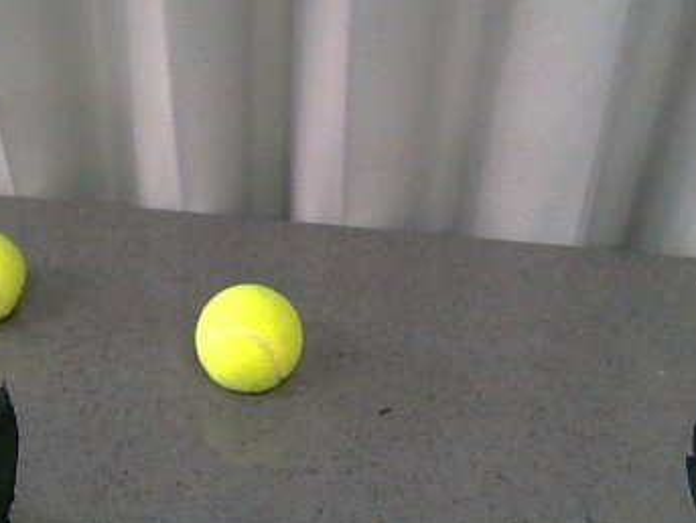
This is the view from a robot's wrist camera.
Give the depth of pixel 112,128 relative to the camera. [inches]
26.6 inches
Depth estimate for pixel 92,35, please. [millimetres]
630 millimetres
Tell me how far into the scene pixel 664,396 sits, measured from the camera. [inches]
21.5 inches
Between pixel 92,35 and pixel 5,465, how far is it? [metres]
0.597 metres
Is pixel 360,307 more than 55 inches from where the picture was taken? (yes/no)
no
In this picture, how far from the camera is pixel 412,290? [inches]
24.7 inches
